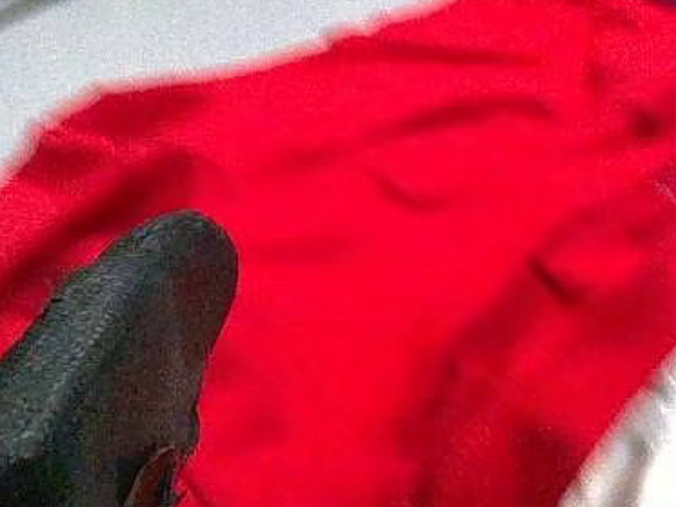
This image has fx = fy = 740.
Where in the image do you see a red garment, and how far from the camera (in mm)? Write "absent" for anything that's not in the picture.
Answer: (391, 269), 179 mm
